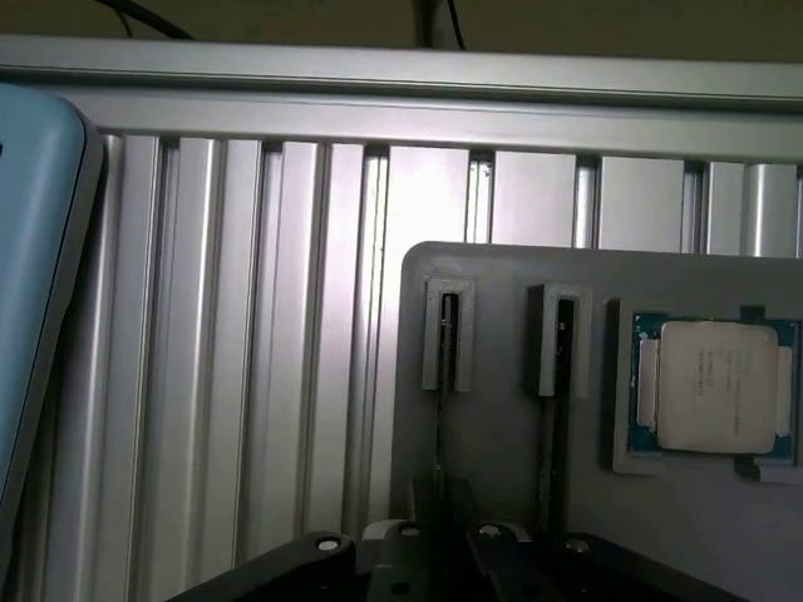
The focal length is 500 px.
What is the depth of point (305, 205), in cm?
18.4
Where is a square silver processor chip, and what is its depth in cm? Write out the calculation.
Location: (718, 366)
Edge pixels: (715, 451), (720, 322)
Apparent size = √((720 − 715)² + (451 − 322)²) = 129 px
Physical size ≈ 4.3 cm
Distance from the camera = focal length × physical size ÷ apparent size = 500 × 4.3 ÷ 129 = 16.7 cm
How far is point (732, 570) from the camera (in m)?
0.17
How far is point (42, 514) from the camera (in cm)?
18.4
